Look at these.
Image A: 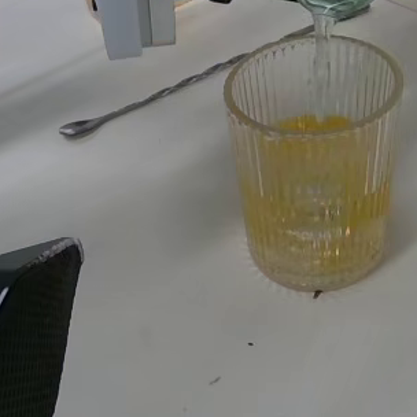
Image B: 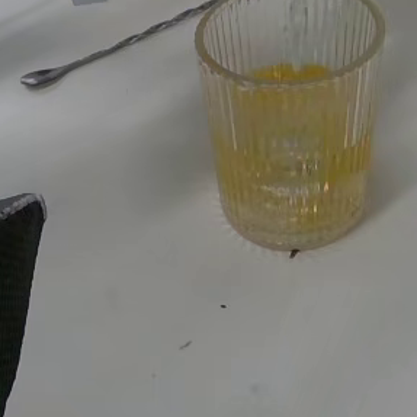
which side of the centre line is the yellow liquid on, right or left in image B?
Right

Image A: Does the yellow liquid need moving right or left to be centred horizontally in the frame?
Left

